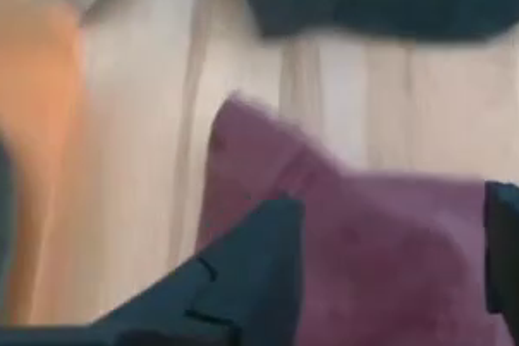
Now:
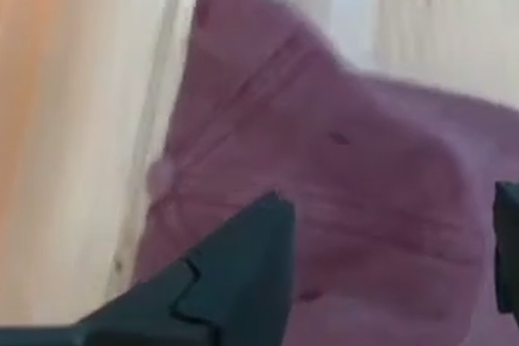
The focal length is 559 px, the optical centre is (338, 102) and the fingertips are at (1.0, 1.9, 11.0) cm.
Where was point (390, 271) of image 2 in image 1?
out of view
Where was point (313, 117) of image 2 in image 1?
[323, 222]
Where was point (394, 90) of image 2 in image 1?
[391, 185]
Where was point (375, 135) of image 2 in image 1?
[376, 227]
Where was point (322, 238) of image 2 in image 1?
[340, 327]
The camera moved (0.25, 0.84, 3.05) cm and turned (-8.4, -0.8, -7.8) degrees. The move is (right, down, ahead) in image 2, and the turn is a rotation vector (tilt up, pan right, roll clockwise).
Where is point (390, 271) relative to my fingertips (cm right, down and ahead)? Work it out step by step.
Match in image 1: out of view, so can't triangulate
Depth ≈ 18.6 cm
Right of the camera = (x - centre x) * depth / focal length = (390 - 338) * 18.6 / 559 = 1.7 cm
Down from the camera = (y - centre y) * depth / focal length = (271 - 102) * 18.6 / 559 = 5.6 cm
From the fingertips = (right, down, depth) - fingertips = (1.7, 5.6, 18.6) - (1.0, 1.9, 11.0) = (0.7, 3.7, 7.6) cm
Between the fingers? no
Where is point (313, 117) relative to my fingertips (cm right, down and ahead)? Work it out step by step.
Match in image 1: (323, 222)
Lens distortion: small
With the camera's turn undone = (323, 222) rotated by (8.4, 0.8, 7.8) degrees = (321, 136)
Shift in y = 136 - 117 = 19 px
Pixels from centre = 136 - 102 = 34 px
Depth = (focal length * move down - pixels from centre * move ahead) / shift = (559 * 0.84 - 34 * 3.05) / 19 = (469.56 - 103.7) / 19 = 365.86 / 19 = 19.3 cm
Right of the camera = (x - centre x) * depth / focal length = (313 - 338) * 19.3 / 559 = -0.9 cm
Down from the camera = (y - centre y) * depth / focal length = (117 - 102) * 19.3 / 559 = 0.5 cm
From the fingertips = (right, down, depth) - fingertips = (-0.9, 0.5, 19.3) - (1.0, 1.9, 11.0) = (-1.9, -1.4, 8.3) cm
Between the fingers? no
